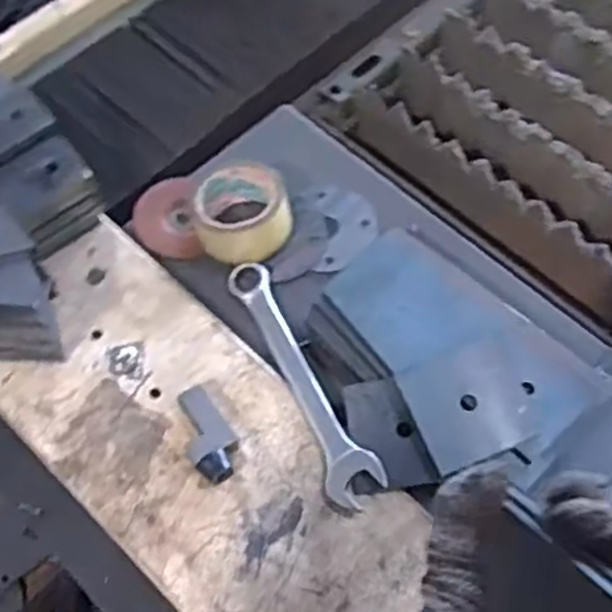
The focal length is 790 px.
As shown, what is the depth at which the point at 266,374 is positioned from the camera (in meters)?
0.753

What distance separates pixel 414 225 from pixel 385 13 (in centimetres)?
33.5

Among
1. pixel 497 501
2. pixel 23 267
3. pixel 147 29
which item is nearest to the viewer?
pixel 497 501

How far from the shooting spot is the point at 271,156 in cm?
90.8

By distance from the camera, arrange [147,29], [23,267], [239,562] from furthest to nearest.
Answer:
[147,29], [23,267], [239,562]

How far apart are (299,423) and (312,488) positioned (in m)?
0.063

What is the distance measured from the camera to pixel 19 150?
0.812m

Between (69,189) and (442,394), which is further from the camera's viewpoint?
(69,189)

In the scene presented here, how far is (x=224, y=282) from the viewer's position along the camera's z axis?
2.739 feet

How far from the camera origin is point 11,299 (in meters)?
0.718

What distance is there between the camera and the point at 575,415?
2.234 feet

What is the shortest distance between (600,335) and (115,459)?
1.598 ft

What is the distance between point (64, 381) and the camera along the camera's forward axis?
75.6 centimetres

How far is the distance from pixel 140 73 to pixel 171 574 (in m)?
0.621

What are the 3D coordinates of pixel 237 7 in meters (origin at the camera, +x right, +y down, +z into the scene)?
(-0.087, -0.379, 1.072)

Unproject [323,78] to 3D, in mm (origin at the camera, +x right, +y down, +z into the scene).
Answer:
(22, -278, 1021)

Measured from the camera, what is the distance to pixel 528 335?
73.2cm

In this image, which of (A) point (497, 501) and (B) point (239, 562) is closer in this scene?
(A) point (497, 501)

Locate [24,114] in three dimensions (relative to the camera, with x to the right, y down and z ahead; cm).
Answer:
(-28.1, -18.9, 82.7)

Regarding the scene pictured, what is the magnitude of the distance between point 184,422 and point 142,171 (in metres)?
0.352

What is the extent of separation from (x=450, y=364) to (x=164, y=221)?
1.167 feet

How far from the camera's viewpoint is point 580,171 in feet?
2.924
